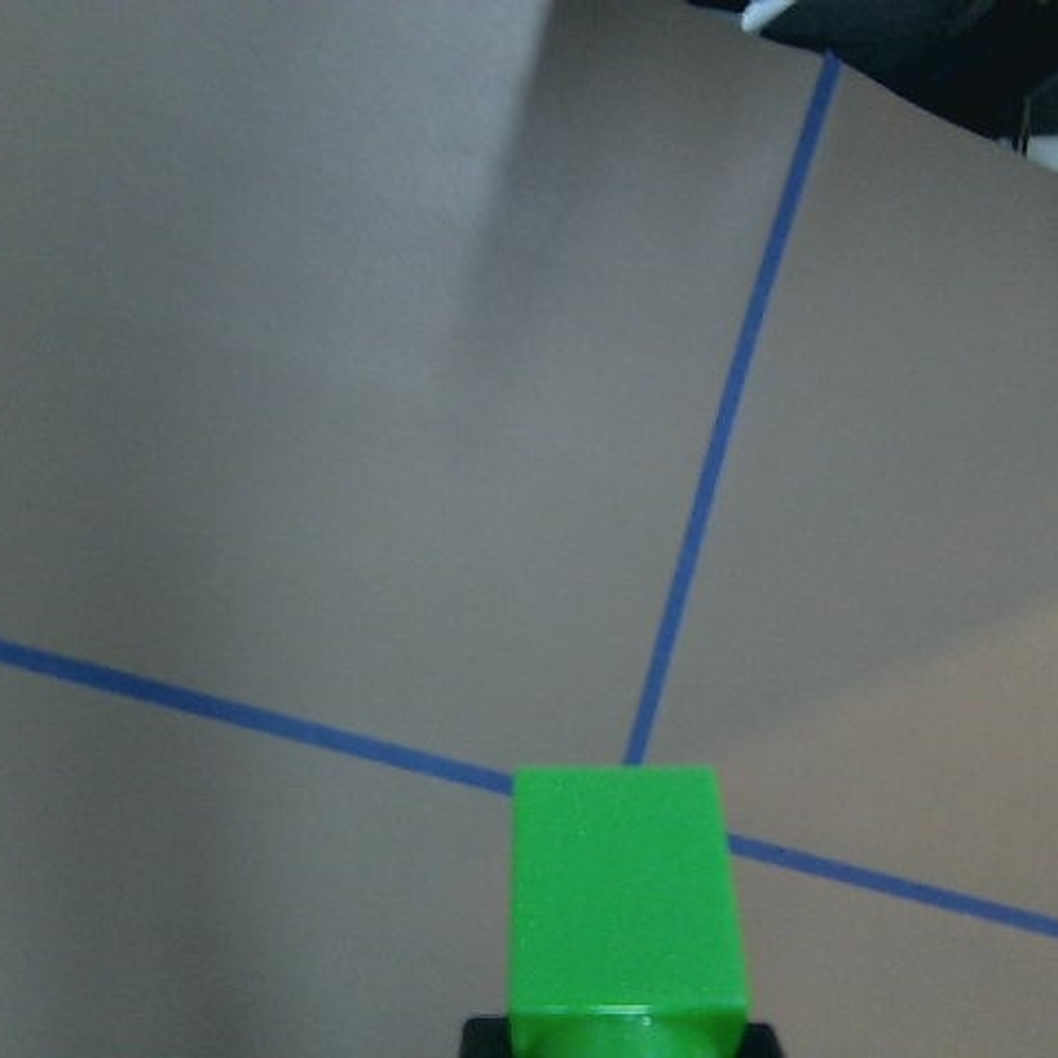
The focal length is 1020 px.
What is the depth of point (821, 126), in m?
0.536
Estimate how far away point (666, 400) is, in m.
0.511
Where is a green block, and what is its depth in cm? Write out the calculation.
Pixel: (629, 948)
Edges: (512, 912), (735, 912)
Apparent size = 735 - 512 = 223 px
Physical size ~ 3.1 cm
Depth = focal length * physical size / apparent size = 1020 * 3.1 / 223 = 14.2 cm
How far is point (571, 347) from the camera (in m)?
0.501
